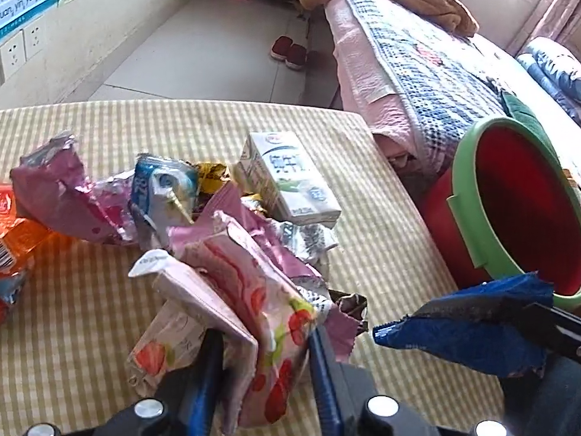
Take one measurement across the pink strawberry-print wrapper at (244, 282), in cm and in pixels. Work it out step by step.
Real size ~ 6.9 cm
Endpoints: (217, 211), (288, 397)
Apparent size = sqrt((288 - 217)**2 + (397 - 211)**2) = 199 px
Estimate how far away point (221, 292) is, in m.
0.111
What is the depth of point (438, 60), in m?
0.722
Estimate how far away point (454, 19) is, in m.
1.131
